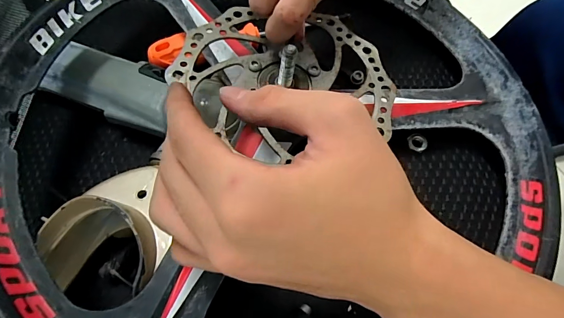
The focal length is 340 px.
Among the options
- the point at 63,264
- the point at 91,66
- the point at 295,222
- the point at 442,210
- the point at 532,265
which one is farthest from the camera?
the point at 91,66

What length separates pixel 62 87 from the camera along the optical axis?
306 mm

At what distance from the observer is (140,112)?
0.930 ft

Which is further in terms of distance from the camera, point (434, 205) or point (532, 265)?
point (434, 205)

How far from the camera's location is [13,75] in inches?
9.80

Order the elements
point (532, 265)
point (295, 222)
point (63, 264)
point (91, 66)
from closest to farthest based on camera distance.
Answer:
point (295, 222) < point (532, 265) < point (63, 264) < point (91, 66)

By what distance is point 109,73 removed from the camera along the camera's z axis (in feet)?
1.000

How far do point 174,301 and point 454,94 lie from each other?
0.883ft

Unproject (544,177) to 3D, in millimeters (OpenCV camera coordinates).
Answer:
(193, 13, 250)

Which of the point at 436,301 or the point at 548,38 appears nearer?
the point at 436,301

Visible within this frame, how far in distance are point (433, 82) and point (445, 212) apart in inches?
4.97

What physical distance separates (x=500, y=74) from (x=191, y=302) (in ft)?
1.001

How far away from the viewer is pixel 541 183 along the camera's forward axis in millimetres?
249

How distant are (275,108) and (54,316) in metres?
0.167

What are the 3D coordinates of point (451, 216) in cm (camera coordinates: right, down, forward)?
(13.9, 4.7, 28.0)

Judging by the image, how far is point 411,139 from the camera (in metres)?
0.296

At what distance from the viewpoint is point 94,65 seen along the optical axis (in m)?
0.311

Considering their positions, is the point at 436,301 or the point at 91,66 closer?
the point at 436,301

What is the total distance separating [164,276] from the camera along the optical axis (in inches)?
7.94

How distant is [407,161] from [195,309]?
205mm

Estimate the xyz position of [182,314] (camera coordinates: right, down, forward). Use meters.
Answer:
(-0.056, 0.088, 0.193)

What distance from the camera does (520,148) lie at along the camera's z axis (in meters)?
0.270

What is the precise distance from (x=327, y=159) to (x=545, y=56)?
292mm
